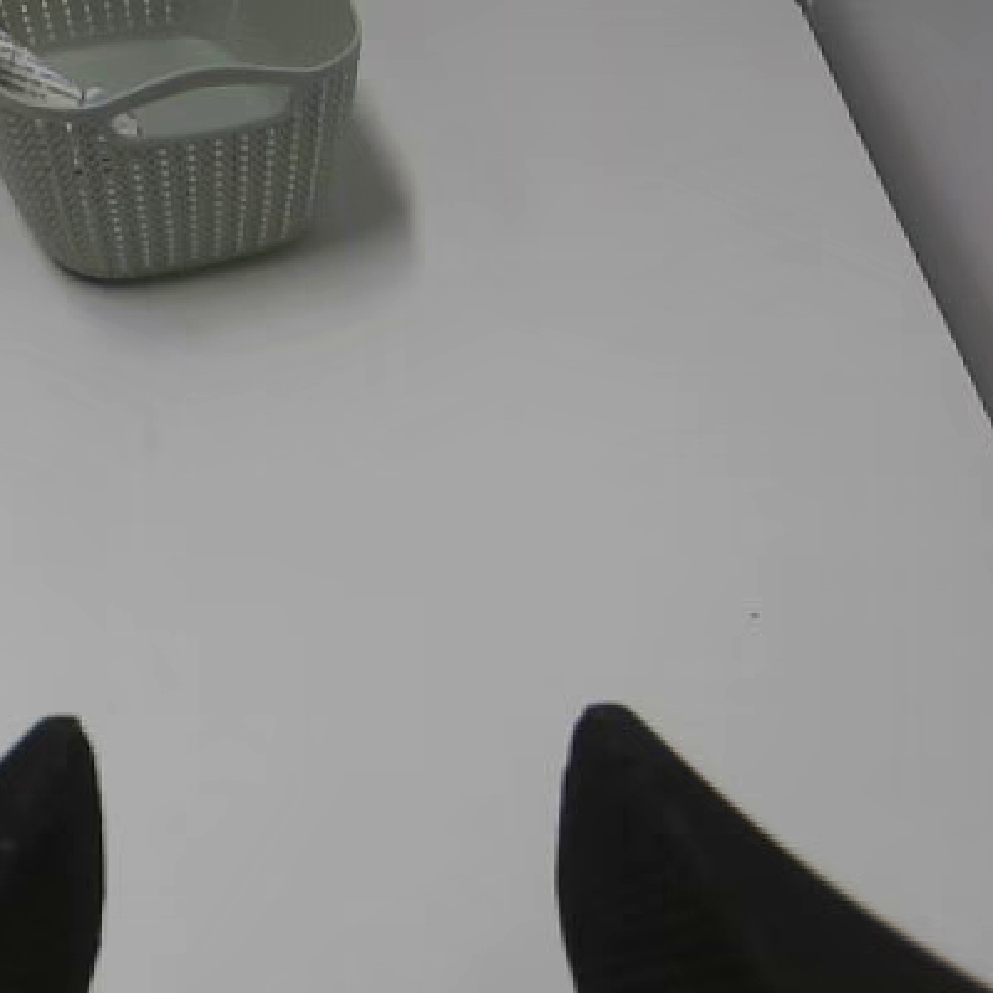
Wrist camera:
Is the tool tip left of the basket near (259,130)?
no
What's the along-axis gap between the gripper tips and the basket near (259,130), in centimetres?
37.2 centimetres
